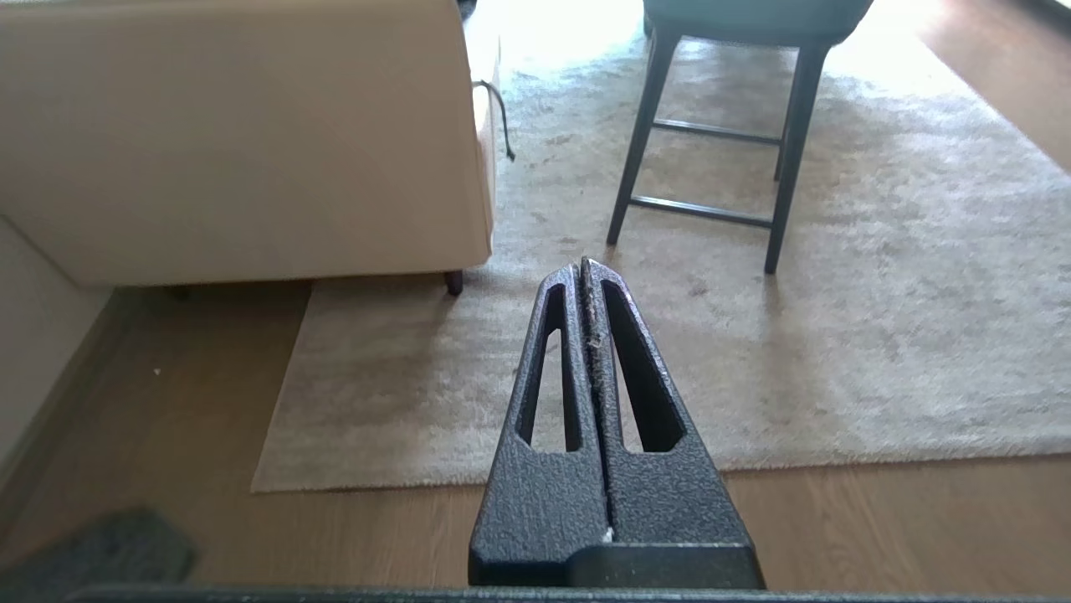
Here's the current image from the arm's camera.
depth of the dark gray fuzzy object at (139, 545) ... 90.6 centimeters.
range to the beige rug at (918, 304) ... 117.1 centimeters.
